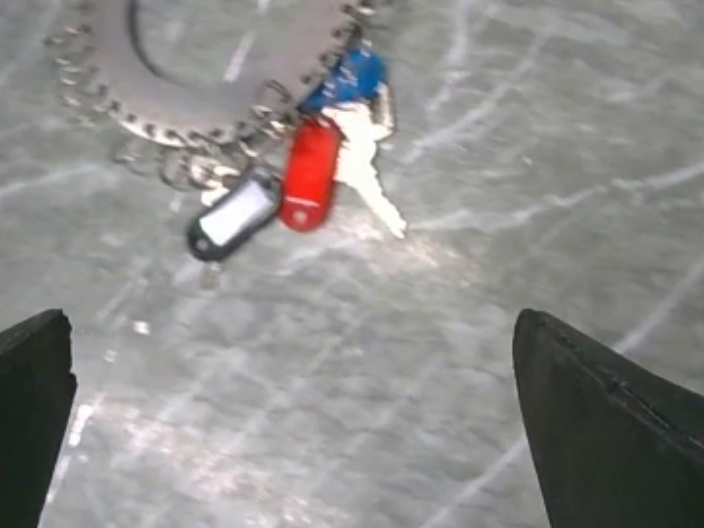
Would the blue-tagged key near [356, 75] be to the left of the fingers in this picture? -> No
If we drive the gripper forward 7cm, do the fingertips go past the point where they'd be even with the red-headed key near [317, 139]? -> No
